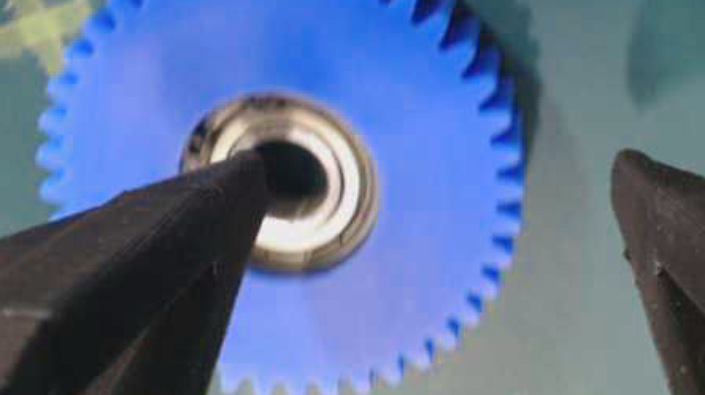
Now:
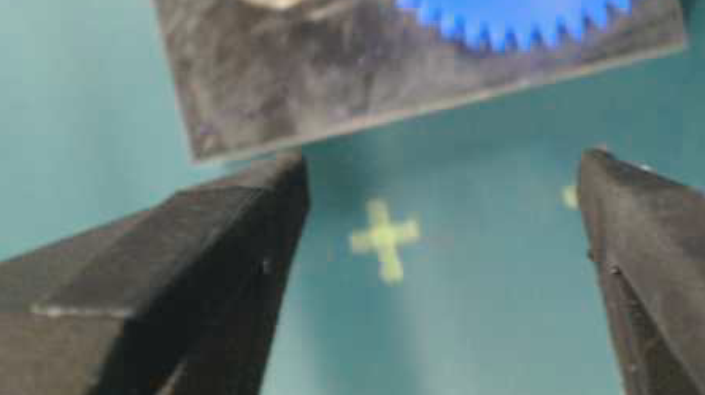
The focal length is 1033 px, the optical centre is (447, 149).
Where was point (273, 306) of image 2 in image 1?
on the gripper
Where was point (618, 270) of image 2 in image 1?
on the gripper
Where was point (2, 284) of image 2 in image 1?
on the gripper
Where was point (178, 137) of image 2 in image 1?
out of view
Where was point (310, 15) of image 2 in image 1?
out of view
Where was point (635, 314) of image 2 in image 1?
on the gripper
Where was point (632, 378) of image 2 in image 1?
on the gripper
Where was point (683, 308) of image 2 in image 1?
on the gripper
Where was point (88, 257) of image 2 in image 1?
on the gripper
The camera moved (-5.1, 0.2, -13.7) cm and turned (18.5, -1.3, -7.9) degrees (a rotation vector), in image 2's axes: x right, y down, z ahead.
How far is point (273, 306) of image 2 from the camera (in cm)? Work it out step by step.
Same point in image 1: it moves with the camera, so can't triangulate
Estimated depth ≈ 13.7 cm
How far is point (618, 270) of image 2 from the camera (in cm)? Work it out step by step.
Same point in image 1: it moves with the camera, so can't triangulate
Estimated depth ≈ 13.0 cm
